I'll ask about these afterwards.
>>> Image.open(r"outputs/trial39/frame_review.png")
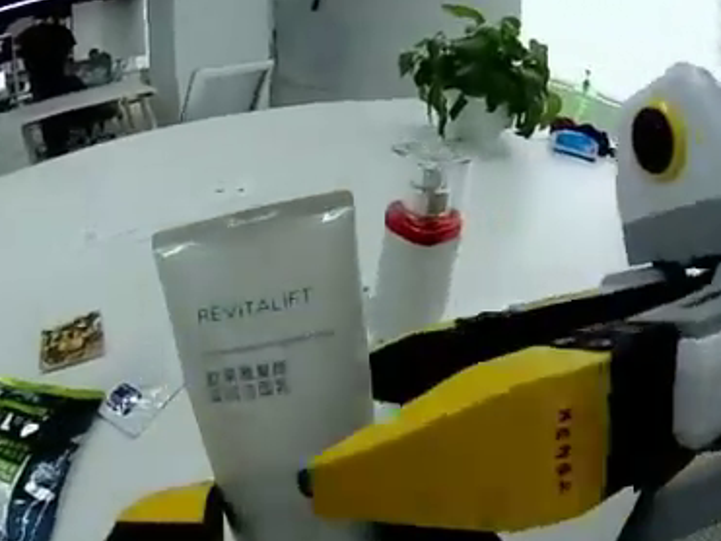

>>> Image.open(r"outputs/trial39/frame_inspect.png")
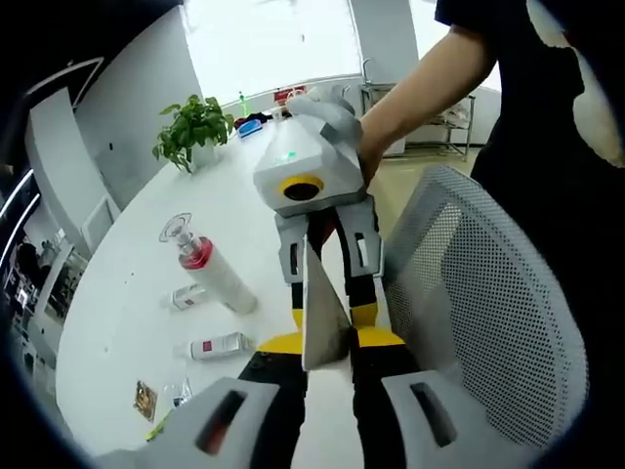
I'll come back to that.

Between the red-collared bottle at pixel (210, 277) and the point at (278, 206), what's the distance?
Just about 13 cm.

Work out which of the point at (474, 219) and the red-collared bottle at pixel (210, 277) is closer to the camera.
It's the point at (474, 219).

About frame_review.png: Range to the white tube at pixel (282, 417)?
It's about 9 cm away.

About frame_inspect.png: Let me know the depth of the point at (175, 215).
That's 54 cm.

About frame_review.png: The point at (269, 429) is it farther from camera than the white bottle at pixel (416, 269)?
No

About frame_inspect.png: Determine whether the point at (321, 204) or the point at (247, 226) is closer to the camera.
The point at (321, 204).

